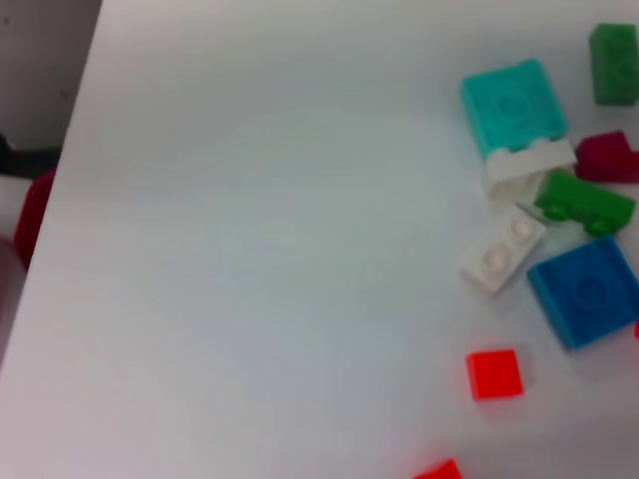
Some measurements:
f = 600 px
Query: Now determine: the spot at pixel column 259, row 45 or the red square block at column 495, row 373, which is farther from the camera?
Result: the spot at pixel column 259, row 45
Query: Between the blue block at column 586, row 291 and the red square block at column 495, row 373, how far is it?
Result: 0.045 metres
Query: How far is the white block at column 502, row 255 away from the teal block at column 512, row 105?
Result: 0.062 metres
Query: the depth at the white block at column 502, row 255?
Result: 0.222 metres
Query: The blue block at column 586, row 291 — depth?
Result: 0.218 metres
Query: Can you measure the spot at pixel column 349, row 316 to the spot at pixel column 392, row 370?
Result: 0.025 metres
Query: Give the 3D distance separating the spot at pixel column 417, row 447 and the spot at pixel column 294, row 125.
Result: 0.135 metres
